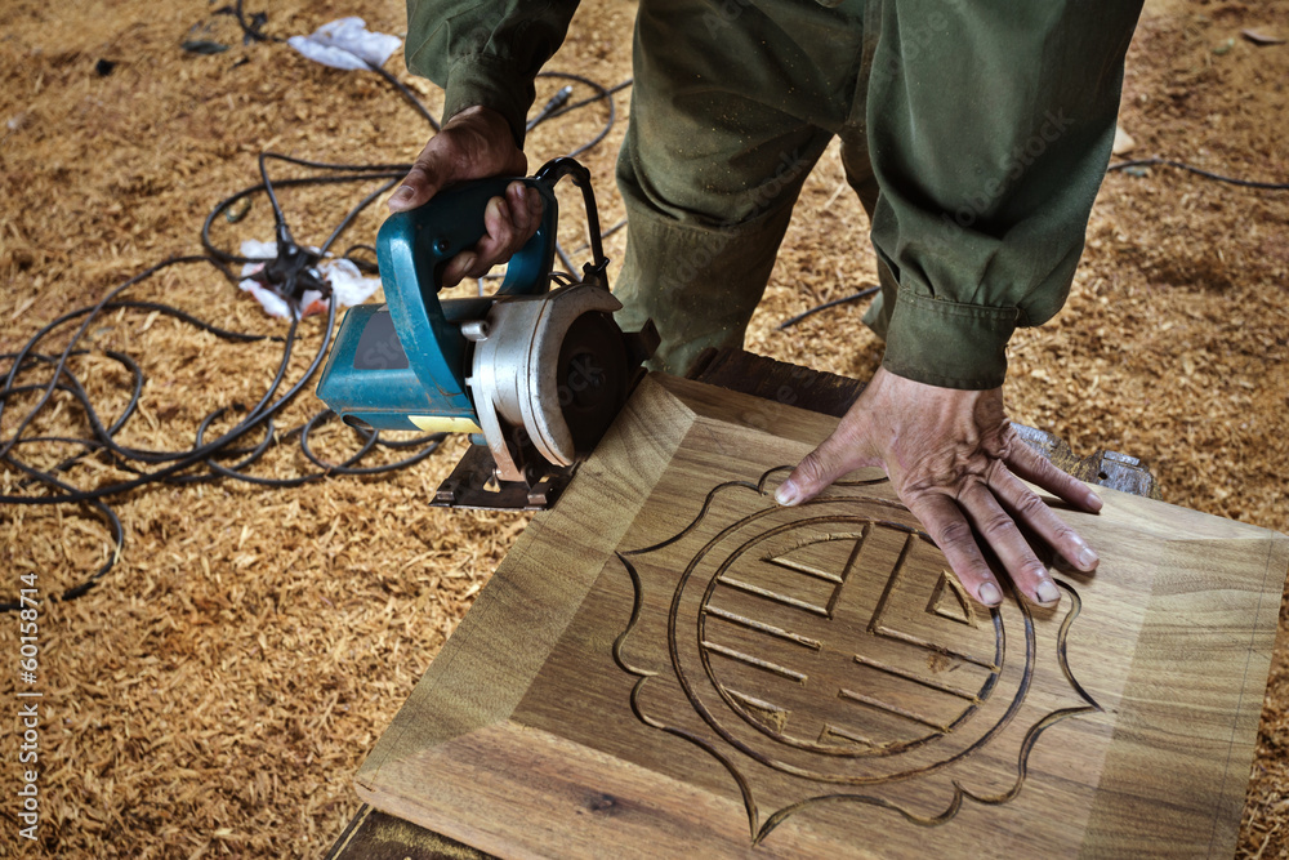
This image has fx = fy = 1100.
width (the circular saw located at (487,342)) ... 210 mm.
